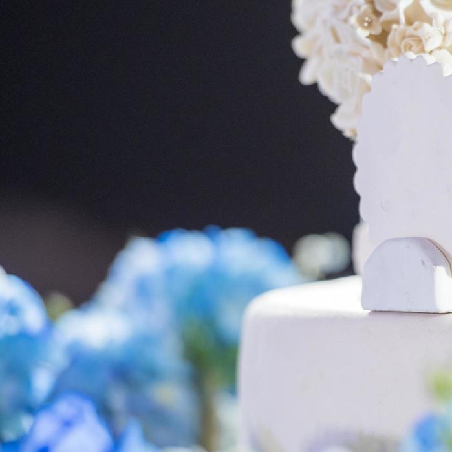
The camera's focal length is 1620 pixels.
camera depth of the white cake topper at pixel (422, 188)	66.8 centimeters
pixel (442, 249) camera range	66.3 centimeters
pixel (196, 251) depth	81.6 centimeters
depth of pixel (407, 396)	66.2 centimeters
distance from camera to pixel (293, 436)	69.6 centimeters
